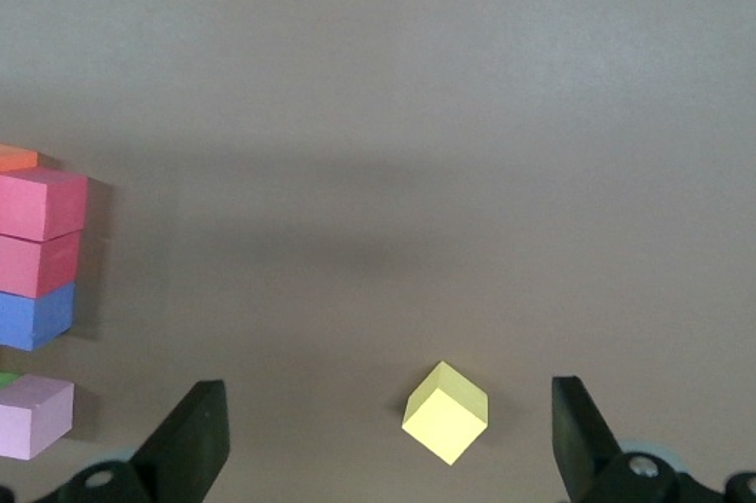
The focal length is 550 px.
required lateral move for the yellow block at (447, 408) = right
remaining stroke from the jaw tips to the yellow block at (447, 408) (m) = 0.358
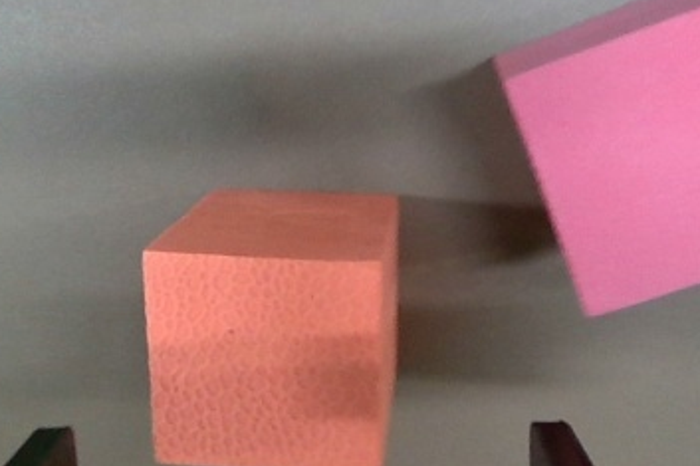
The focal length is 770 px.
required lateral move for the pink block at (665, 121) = right
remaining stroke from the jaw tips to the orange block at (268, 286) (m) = 0.019
